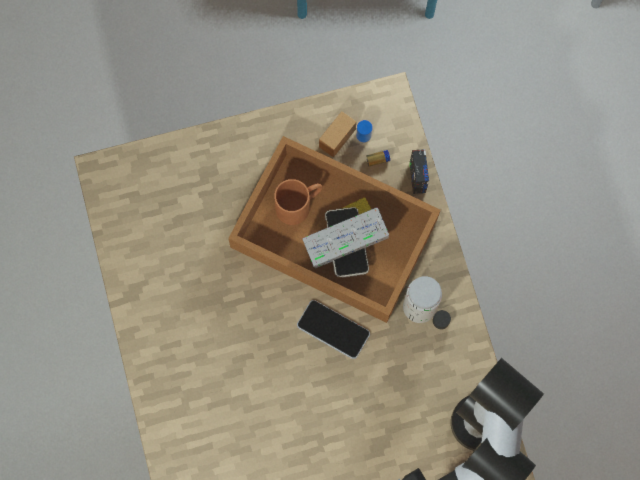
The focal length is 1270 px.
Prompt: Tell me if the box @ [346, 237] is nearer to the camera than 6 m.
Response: yes

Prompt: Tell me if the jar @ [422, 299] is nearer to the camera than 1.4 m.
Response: no

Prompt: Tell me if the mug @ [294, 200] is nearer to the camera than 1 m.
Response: no

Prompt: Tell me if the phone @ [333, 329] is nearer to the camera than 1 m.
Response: no

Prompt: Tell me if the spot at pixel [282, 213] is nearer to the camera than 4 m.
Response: yes

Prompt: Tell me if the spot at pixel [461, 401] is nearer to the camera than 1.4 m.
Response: no

